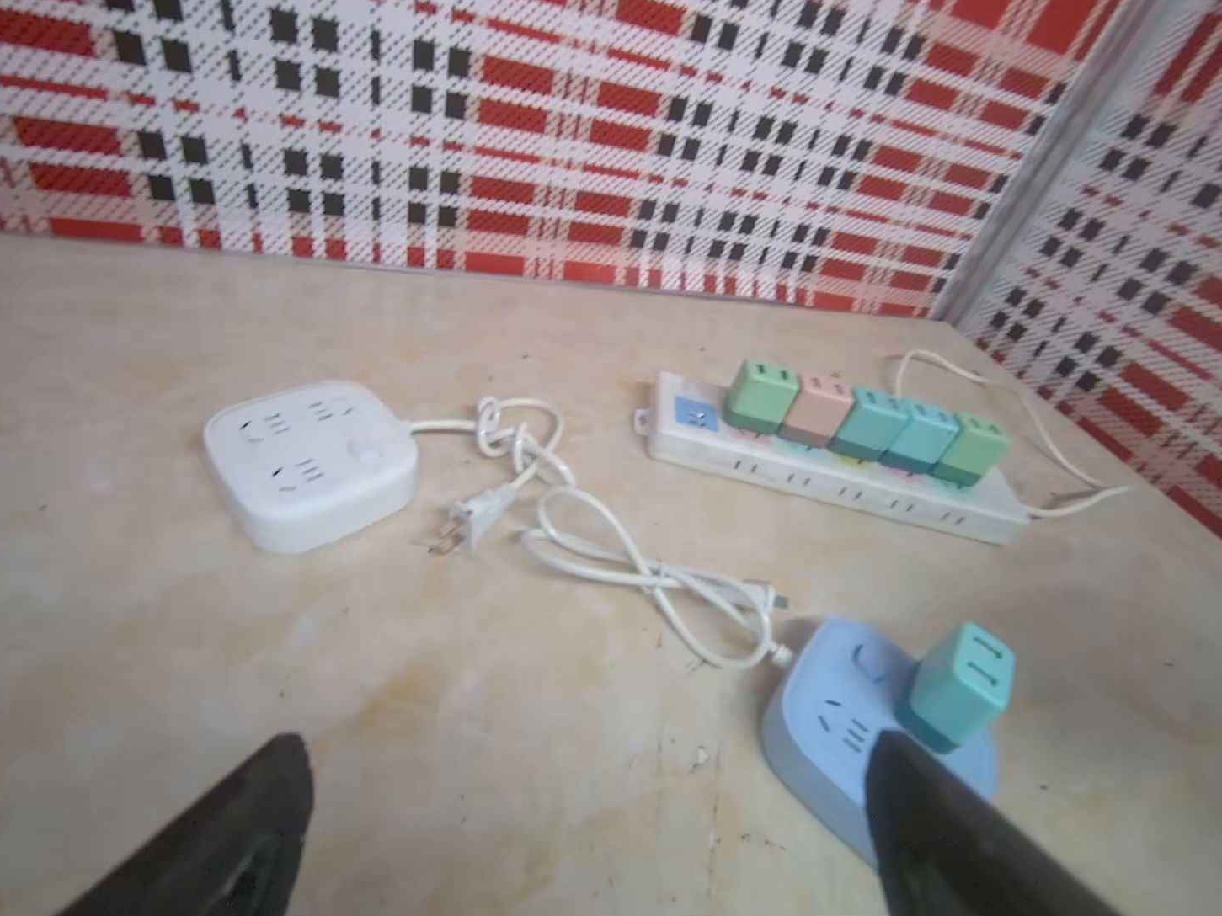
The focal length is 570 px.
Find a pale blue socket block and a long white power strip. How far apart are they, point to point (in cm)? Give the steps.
Pale blue socket block: pixel (931, 427), depth ≈ 41.9 cm
Long white power strip: pixel (685, 427), depth ≈ 42.2 cm
Offset across the image ≈ 18.1 cm
Depth offset = 42.2 - 41.9 = 0.3 cm
Distance = √(offset across the image² + depth offset²) = √(18.1² + 0.3²) = 18.1 cm
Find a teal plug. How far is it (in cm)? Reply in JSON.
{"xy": [959, 687], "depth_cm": 25.2}
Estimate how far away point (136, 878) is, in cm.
6.5
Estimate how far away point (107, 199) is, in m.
0.500
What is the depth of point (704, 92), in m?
0.593
